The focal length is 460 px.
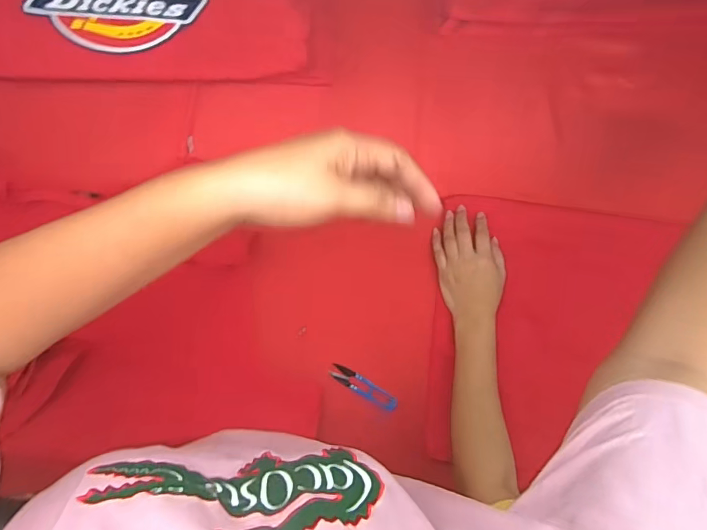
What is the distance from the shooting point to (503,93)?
691 millimetres

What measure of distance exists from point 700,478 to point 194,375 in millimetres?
526

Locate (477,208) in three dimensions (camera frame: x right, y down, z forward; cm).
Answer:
(18.0, -8.3, 67.5)

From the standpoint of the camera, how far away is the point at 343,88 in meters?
0.64

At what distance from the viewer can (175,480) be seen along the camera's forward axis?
304 millimetres

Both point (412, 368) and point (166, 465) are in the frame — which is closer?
point (166, 465)

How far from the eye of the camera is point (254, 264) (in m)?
0.63

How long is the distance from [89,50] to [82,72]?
0.106ft

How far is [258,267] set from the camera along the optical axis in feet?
2.06

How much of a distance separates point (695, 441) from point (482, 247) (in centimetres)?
35.8

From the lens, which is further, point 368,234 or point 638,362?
point 368,234

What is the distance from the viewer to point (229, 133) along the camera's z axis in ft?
2.13

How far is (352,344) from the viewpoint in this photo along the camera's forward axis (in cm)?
65.0

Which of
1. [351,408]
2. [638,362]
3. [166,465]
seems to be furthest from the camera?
[351,408]

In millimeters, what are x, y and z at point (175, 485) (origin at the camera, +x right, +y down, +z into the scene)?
(-117, 145, 295)

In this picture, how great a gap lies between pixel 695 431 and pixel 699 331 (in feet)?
0.35

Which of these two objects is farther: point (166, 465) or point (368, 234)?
point (368, 234)

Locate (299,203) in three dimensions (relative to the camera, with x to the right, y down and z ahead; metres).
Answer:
(-0.036, -0.041, 0.301)

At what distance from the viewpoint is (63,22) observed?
604 mm

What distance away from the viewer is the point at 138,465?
0.31 meters

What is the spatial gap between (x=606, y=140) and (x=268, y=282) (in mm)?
540

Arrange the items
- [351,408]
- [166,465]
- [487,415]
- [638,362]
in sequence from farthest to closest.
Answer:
[351,408] > [487,415] > [638,362] > [166,465]

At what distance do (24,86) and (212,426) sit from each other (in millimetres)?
519
